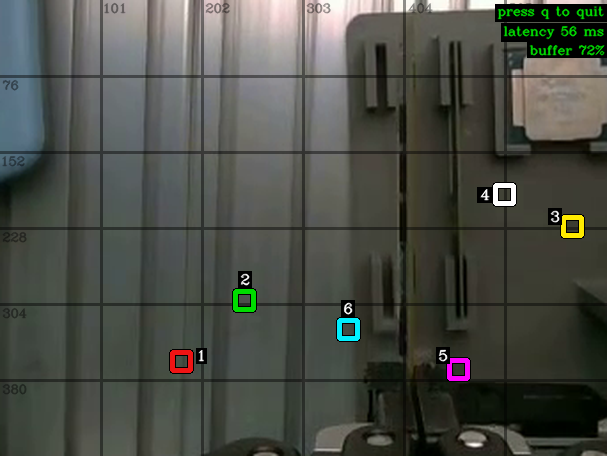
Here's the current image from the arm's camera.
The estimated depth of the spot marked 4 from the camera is 35cm.
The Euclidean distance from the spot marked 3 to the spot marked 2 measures 18cm.
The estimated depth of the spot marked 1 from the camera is 38cm.
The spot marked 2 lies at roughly 38cm from the camera.
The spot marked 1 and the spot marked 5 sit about 15cm from each other.
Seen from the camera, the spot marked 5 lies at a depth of 36cm.
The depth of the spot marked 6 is 37cm.
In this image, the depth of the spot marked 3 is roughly 35cm.
